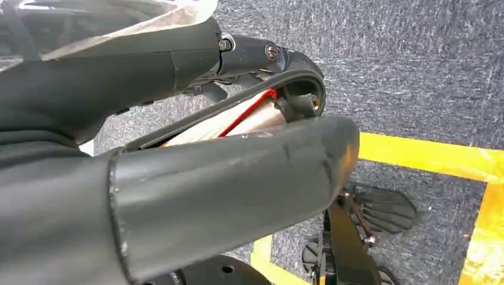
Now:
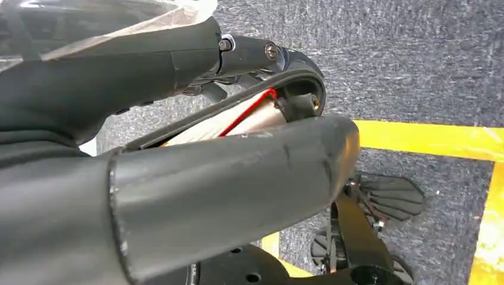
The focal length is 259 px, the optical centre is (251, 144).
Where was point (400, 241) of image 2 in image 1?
[390, 253]
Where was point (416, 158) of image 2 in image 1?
[411, 173]
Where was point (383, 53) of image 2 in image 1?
[385, 67]
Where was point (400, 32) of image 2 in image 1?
[403, 47]
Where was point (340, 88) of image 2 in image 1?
[341, 99]
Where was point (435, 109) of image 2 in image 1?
[433, 126]
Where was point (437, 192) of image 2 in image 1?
[429, 208]
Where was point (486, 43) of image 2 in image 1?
[486, 65]
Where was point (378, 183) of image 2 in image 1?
[372, 195]
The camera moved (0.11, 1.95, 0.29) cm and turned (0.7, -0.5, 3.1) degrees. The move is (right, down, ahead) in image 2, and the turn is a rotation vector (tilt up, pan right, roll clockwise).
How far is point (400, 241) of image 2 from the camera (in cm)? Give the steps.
In image 1: (390, 253)
Lens distortion: small
With the camera's turn undone = (390, 253) rotated by (-0.7, 0.5, -3.1) degrees = (399, 249)
Disparity in y = 249 − 241 = 8 px, too small to triangulate
Estimated depth ≈ 53.9 cm
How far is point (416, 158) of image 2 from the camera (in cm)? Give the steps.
In image 1: (411, 173)
Lens distortion: small
With the camera's turn undone = (411, 173) rotated by (-0.7, 0.5, -3.1) degrees = (416, 168)
Disparity in y = 168 − 158 = 10 px
Pixels from centre = 168 − 144 = 24 px
Depth = (focal length × move down − pixels from centre × move ahead) ÷ disparity = (259 × 1.95 − 24 × 0.29) ÷ 10 = (505.05 − 6.96) ÷ 10 = 498.09 ÷ 10 = 49.8 cm
